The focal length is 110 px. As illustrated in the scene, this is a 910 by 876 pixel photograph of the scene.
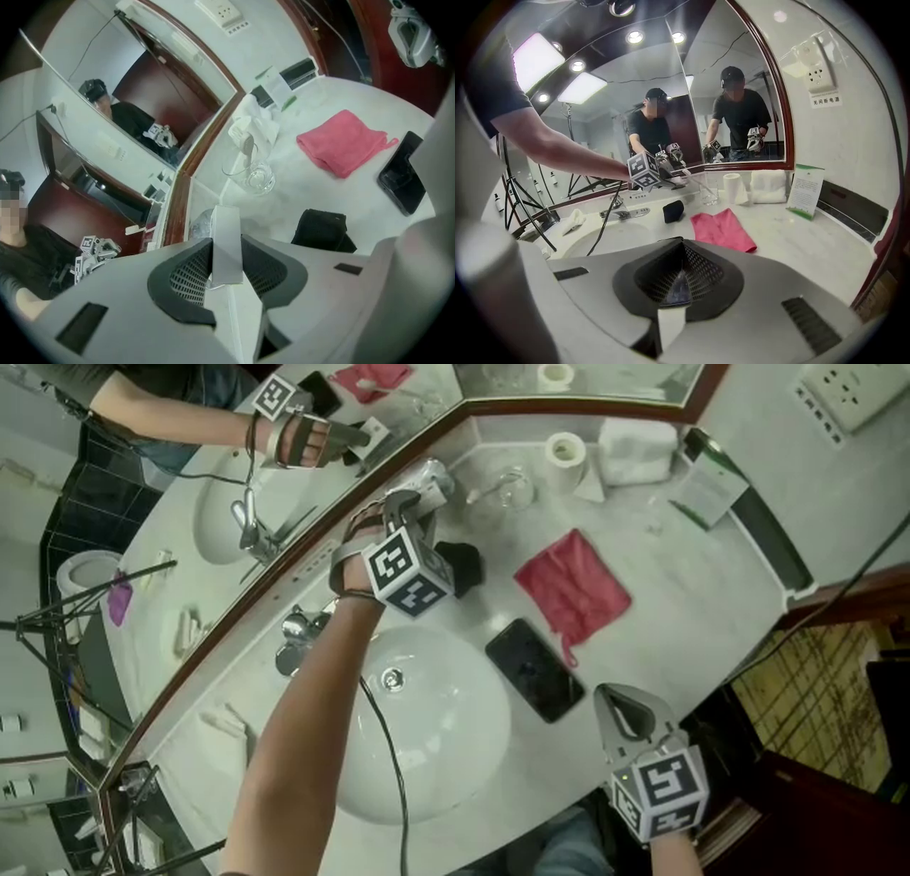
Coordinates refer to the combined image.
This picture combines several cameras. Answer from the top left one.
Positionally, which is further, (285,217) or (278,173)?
(278,173)

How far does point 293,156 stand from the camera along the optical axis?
22.4 centimetres

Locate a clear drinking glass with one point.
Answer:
(251,174)

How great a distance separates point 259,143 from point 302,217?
184 millimetres

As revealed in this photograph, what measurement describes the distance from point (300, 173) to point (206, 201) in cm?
20.1

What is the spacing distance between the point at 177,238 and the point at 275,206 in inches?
6.79

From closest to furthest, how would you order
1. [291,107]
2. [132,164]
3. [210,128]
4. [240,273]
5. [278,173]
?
[240,273] → [278,173] → [210,128] → [291,107] → [132,164]

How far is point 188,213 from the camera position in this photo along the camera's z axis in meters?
0.180

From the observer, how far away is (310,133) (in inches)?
7.73

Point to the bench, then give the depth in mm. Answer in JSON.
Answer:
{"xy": [309, 192], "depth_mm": 167}

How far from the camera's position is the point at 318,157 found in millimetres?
164

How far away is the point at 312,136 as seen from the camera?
189 mm

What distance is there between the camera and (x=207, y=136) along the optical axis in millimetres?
259

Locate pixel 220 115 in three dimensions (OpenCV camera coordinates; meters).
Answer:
(-0.020, -0.188, 0.284)

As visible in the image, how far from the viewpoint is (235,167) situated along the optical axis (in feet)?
1.005

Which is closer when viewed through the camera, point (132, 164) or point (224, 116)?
point (224, 116)

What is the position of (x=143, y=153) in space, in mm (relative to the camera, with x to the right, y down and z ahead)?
(-404, -137, 455)

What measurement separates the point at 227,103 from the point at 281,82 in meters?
0.213

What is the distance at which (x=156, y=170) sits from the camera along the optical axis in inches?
20.87
